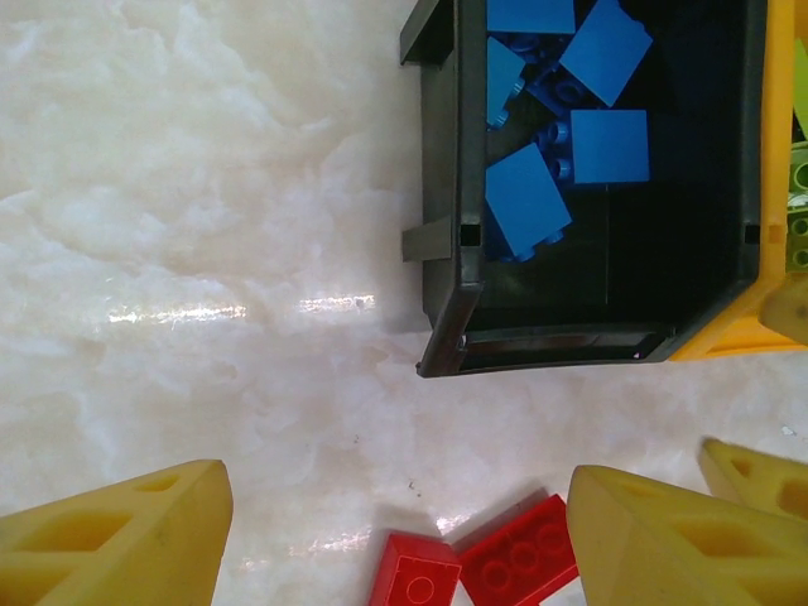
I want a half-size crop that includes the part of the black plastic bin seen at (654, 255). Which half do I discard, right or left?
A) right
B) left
B
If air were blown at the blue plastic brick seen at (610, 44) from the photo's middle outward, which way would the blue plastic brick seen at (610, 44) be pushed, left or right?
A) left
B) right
B
